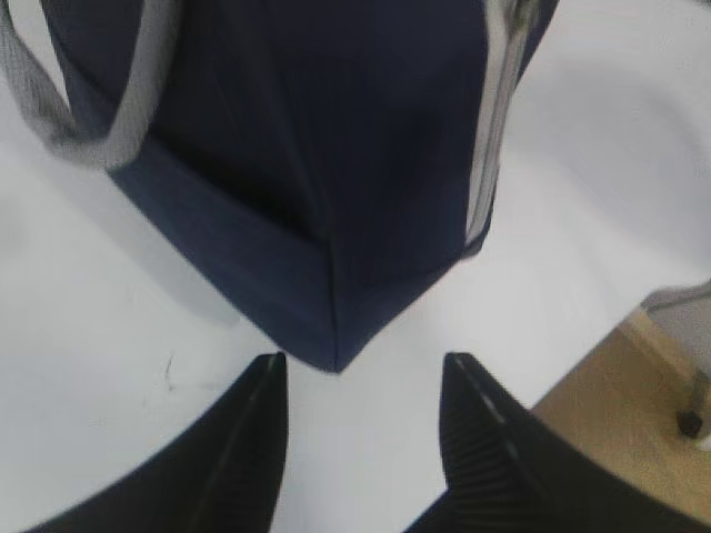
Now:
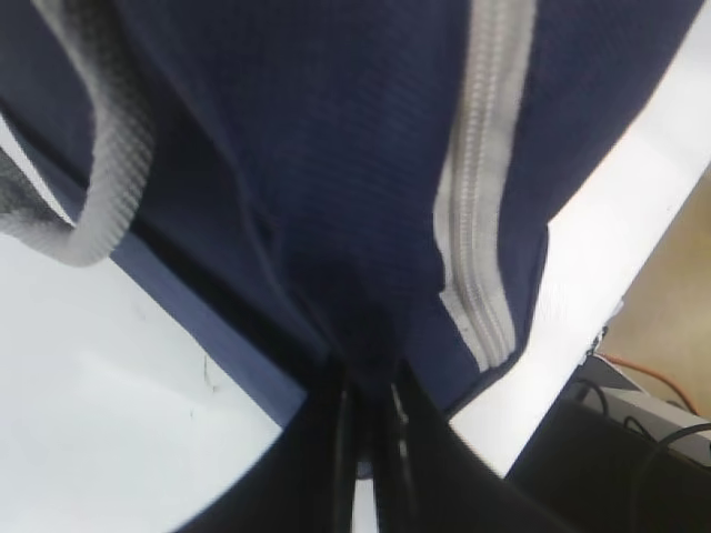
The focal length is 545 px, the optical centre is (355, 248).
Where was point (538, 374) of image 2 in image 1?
hidden
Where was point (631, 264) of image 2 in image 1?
[544, 376]
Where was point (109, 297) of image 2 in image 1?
[106, 272]
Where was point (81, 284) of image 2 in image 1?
[85, 254]
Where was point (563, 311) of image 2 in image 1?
hidden
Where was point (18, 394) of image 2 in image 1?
out of view
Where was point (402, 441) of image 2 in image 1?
on the gripper
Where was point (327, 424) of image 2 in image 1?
on the gripper
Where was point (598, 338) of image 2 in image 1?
hidden
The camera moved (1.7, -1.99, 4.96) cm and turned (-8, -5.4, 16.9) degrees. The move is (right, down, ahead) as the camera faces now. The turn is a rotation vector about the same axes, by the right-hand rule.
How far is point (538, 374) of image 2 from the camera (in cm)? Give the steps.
Same point in image 1: hidden, so can't triangulate
Depth by eye: about 30.8 cm
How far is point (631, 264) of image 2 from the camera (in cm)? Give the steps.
Same point in image 1: (544, 376)
Lens distortion: small
Corrected for the turn = (544, 376) rotated by (8, 5.4, -16.9) degrees = (619, 233)
Shift in y = 233 - 264 = -31 px
Pixels from centre = 233 - 248 = -15 px
Depth = (focal length * move down - pixels from centre * move ahead) / shift = (545 * (-1.99) - (-15) * 4.96) / (-31) = (-1084.55 - (-74.4)) / (-31) = -1010.15 / (-31) = 32.6 cm
